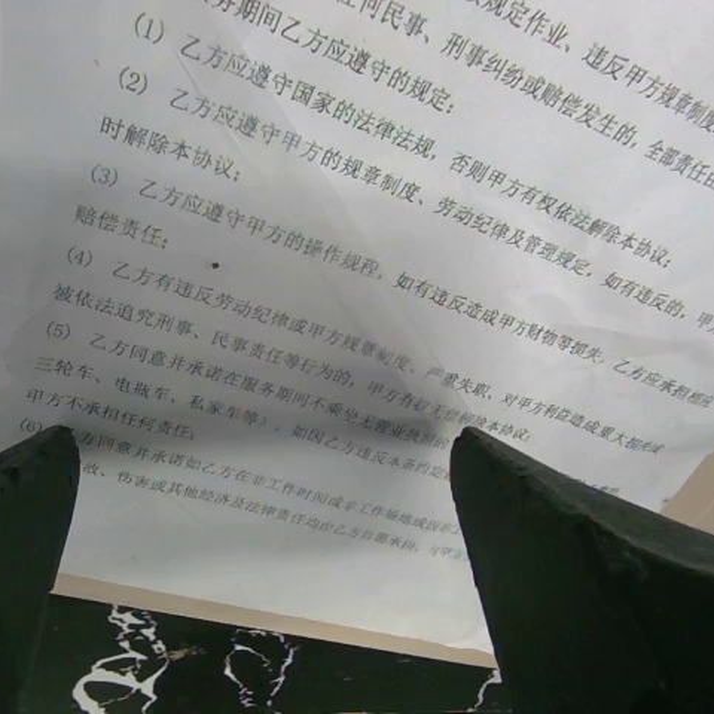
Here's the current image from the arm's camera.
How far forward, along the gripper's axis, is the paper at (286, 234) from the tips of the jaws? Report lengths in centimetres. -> Roughly 2.1 centimetres ahead of the tips.
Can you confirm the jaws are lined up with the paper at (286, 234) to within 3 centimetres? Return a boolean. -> False
